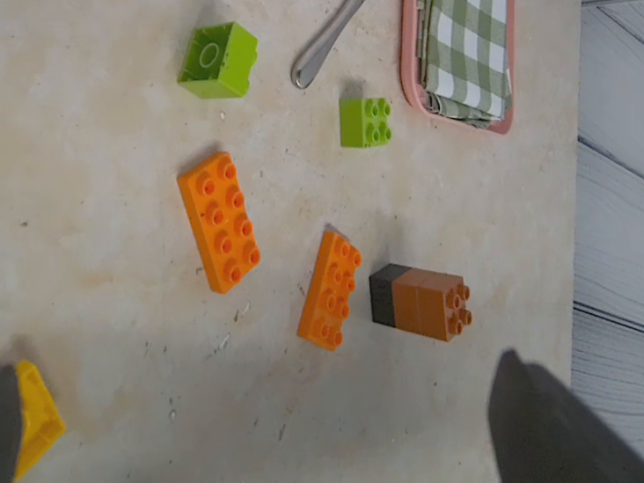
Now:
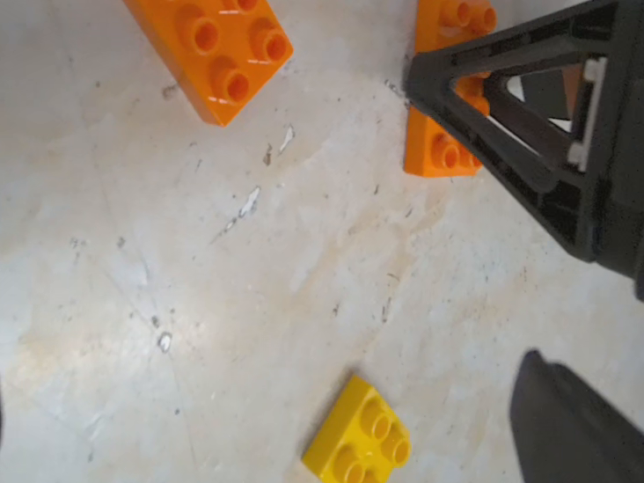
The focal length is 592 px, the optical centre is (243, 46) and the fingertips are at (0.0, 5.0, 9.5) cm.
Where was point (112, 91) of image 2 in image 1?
[176, 266]
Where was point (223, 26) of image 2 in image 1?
[234, 243]
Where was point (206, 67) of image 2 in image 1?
[223, 262]
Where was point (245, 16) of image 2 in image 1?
[244, 238]
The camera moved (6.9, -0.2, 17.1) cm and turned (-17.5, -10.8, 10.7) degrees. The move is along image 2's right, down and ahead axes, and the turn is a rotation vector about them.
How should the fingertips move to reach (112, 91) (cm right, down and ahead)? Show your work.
In image 1: (176, 266)
Lens distortion: small
With the camera's turn undone = (176, 266) rotated by (17.5, 10.8, -10.7) degrees = (312, 74)
Disparity in x = 312 − 112 = 200 px
Pixels from centre = 312 − 243 = 69 px
Depth = (focal length × move right − pixels from centre × move ahead) ÷ disparity = (592 × 6.9 − 69 × 17.1) ÷ 200 = (4084.8 − 1179.9) ÷ 200 = 2904.9 ÷ 200 = 14.5 cm
Right of the camera = (x − centre x) × depth ÷ focal length = (112 − 243) × 14.5 ÷ 592 = -3.2 cm
Down from the camera = (y − centre y) × depth ÷ focal length = (91 − 46) × 14.5 ÷ 592 = 1.1 cm
Offset = (right, down, depth) − fingertips = (-3.2, 1.1, 14.5) − (0.0, 5.0, 9.5) = (-3.2, -3.9, 5.0) cm
Would closing now pinch that exact spot? no
